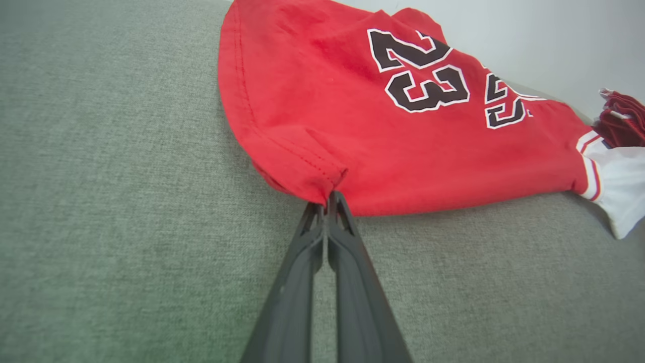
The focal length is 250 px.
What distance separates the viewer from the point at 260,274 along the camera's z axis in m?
0.110

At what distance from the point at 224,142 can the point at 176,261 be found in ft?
0.230

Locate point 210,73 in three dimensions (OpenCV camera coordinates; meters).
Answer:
(-0.081, -0.086, 0.175)

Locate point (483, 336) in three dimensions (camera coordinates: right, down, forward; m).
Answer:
(0.081, 0.073, 0.120)

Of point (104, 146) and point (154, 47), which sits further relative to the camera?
point (154, 47)

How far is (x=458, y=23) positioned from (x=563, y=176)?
1.584 ft

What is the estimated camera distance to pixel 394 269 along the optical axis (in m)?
0.128

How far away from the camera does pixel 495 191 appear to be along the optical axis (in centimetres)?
17.5

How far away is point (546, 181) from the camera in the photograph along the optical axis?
200 mm

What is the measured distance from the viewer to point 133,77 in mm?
152

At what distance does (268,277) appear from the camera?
11.0cm

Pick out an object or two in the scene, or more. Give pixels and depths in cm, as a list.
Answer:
- garment (403, 116): 19.8 cm

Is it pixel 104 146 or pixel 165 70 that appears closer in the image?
pixel 104 146

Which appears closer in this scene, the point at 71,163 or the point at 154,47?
the point at 71,163

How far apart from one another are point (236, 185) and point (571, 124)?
0.368 meters

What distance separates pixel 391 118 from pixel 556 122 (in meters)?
0.222

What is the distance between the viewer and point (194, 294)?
0.326 feet

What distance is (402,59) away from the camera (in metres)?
0.225
